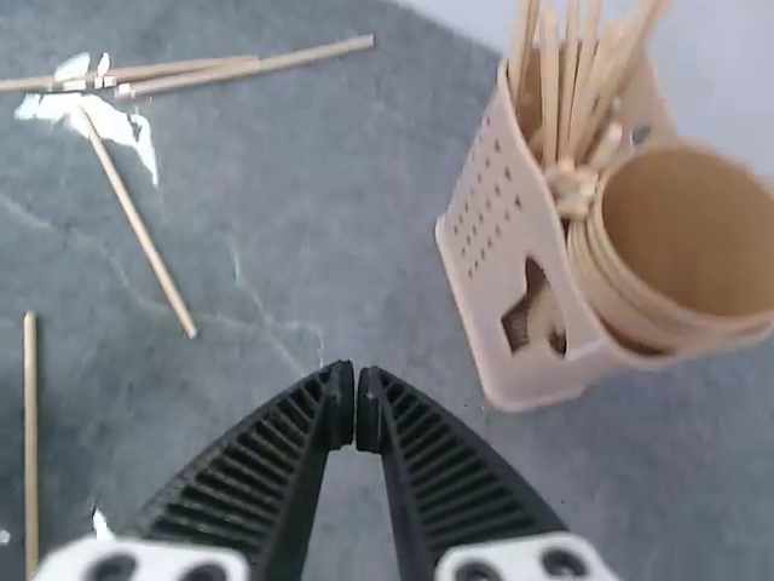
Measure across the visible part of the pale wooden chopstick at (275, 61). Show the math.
True size: about 19.3 cm
Endpoints: (116, 94), (373, 42)
Size in the image = sqrt((373 - 116)^2 + (94 - 42)^2) = 262 px
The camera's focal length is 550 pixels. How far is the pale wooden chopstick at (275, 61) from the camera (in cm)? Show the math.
Depth = focal length * true size / size in the image = 550 * 19.3 / 262 = 40.5 cm
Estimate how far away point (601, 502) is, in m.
0.332
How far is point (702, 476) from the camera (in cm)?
34.2
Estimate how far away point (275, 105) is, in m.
0.403
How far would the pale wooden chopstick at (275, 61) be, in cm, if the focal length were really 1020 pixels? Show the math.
Depth = focal length * true size / size in the image = 1020 * 19.3 / 262 = 75.1 cm
